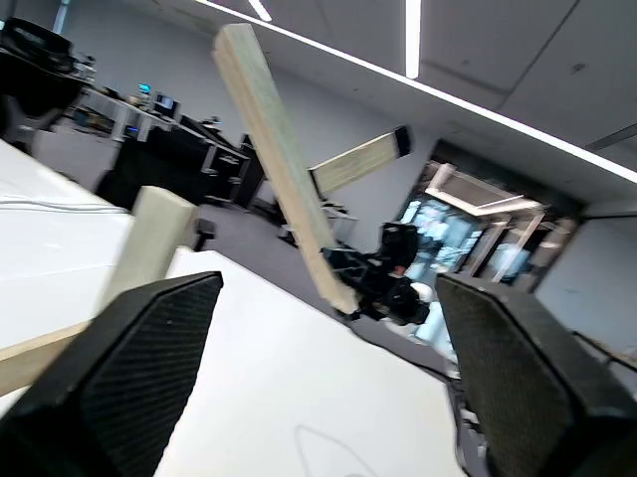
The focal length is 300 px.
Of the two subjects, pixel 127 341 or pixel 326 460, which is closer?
pixel 127 341

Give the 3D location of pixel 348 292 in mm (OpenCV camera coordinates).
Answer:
(25, 35, 307)

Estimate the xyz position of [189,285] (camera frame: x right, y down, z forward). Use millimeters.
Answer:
(-35, 7, 79)

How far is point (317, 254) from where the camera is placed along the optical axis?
29.2cm

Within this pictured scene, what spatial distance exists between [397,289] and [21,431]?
0.968ft

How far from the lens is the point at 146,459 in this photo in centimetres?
6.2

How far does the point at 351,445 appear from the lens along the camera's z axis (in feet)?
1.336

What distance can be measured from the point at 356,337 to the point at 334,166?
1.694 feet

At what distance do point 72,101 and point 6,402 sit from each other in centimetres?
167.7

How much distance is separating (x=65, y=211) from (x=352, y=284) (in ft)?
2.285

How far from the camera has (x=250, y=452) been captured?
0.329 metres

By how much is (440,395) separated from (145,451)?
70.8 centimetres

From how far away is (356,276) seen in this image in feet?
0.980

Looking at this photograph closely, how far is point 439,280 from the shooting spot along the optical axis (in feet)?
0.295

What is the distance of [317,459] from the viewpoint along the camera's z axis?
1.183 feet

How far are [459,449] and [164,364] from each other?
58.9 centimetres

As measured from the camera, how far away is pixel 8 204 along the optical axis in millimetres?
570

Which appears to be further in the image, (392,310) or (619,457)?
(392,310)

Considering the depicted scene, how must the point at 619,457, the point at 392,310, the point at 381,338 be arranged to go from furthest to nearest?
1. the point at 381,338
2. the point at 392,310
3. the point at 619,457

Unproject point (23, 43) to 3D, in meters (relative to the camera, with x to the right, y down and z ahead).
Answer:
(-1.217, -0.874, 1.172)

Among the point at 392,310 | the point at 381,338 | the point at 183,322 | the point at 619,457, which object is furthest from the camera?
the point at 381,338

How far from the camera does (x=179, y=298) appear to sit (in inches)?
2.87

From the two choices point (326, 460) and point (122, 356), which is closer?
point (122, 356)
